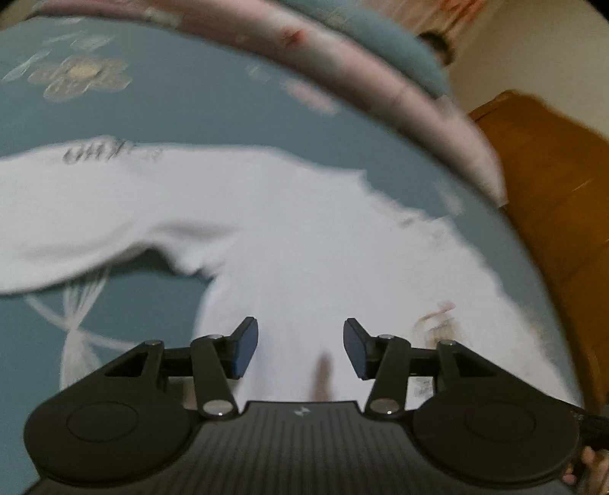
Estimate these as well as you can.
Operator: When you look at this picture and think about how far things are from the camera, which would you say is nearer, the surface at column 110, row 118 or the surface at column 201, row 27?
Robot: That would be the surface at column 110, row 118.
Operator: Who's farther from the camera here, the surface at column 485, row 265 or the surface at column 158, row 164?
Robot: I think the surface at column 485, row 265.
Operator: Could you estimate how far the surface at column 193, row 37 is from the camera? Use mm. A rough figure will do.
Robot: The depth is 563 millimetres.
Operator: If I'm looking through this camera, how far away is the surface at column 71, row 189? Use mm. A rough figure will do.
Robot: That's 149 millimetres.
